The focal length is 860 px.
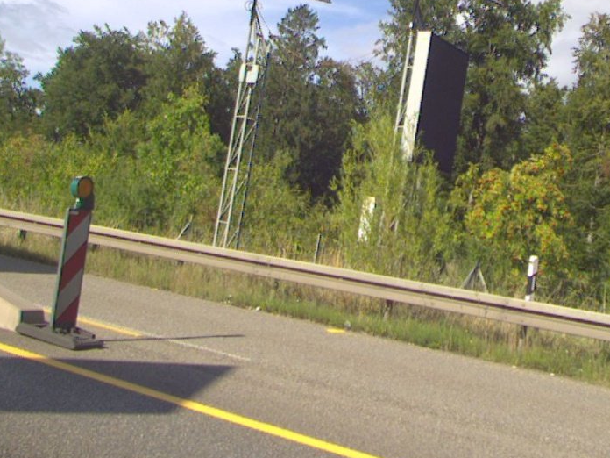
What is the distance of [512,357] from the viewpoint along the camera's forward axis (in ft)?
34.5

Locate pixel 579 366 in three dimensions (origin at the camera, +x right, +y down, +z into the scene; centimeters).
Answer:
(330, 158, 1022)

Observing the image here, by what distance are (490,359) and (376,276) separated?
207cm

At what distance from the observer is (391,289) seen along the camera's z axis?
39.0 feet

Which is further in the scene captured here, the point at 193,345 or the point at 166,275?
the point at 166,275

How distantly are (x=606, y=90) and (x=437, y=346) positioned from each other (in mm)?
59557

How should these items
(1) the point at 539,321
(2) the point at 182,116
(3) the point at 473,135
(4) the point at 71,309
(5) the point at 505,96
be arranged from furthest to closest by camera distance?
(3) the point at 473,135, (5) the point at 505,96, (2) the point at 182,116, (1) the point at 539,321, (4) the point at 71,309

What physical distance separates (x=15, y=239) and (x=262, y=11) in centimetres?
630

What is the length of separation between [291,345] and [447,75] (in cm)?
642

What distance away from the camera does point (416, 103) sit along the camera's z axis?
45.5 feet

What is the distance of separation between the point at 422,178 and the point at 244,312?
3344mm

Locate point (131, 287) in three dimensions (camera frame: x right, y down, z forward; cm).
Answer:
(-257, 84, 1316)

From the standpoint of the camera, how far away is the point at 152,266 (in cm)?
1449

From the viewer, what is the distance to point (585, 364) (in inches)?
409

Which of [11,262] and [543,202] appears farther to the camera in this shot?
[543,202]

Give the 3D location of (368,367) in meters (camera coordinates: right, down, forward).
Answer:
(0.66, 1.36, 8.84)

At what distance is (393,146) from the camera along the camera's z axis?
12454 millimetres

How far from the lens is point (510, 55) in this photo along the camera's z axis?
67.8m

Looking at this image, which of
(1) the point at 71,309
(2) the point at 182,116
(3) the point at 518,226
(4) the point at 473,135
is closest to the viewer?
(1) the point at 71,309

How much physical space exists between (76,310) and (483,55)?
62363mm

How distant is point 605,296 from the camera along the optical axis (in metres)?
20.5

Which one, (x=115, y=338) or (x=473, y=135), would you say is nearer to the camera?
(x=115, y=338)

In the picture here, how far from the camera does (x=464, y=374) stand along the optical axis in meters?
9.17
